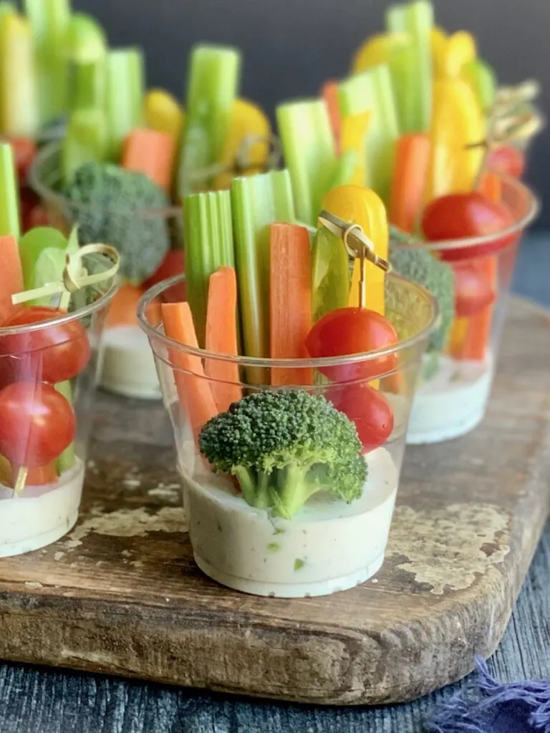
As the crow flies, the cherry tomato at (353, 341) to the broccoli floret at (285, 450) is 3.9 centimeters.
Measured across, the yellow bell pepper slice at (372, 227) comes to 2.1 centimeters.
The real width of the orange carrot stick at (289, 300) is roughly 1.3 centimeters.
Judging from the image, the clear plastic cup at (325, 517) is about 10.5 centimeters long.
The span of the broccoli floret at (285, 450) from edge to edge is 4.9 centimeters.
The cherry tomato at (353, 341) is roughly 2.7 centimeters across.
